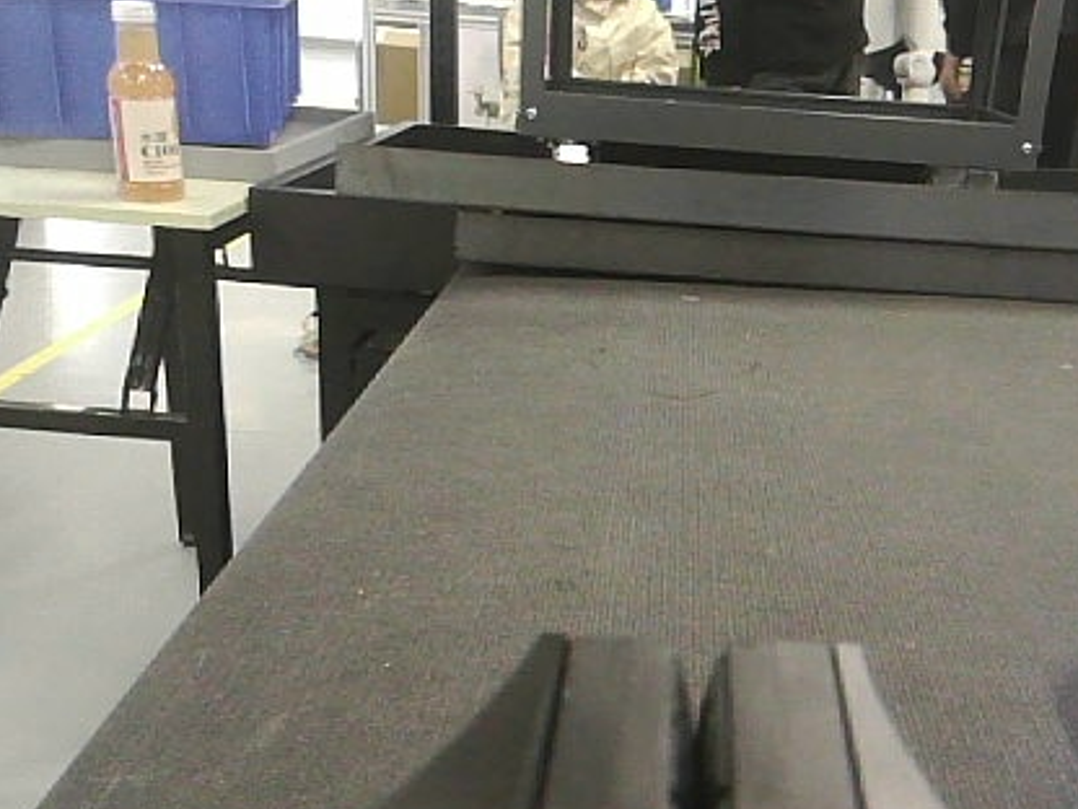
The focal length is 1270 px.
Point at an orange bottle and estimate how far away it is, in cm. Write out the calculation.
Location: (143, 102)
Edge pixels: (133, 1), (152, 200)
Size in the image = sqrt((152 - 133)^2 + (200 - 1)^2) = 200 px
Actual size: about 19.1 cm
Distance from the camera = focal length * actual size / size in the image = 1270 * 19.1 / 200 = 121.3 cm
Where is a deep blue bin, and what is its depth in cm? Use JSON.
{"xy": [42, 60], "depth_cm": 131.4}
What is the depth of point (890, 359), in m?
0.796
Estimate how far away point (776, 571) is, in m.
0.501
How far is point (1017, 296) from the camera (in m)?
0.950
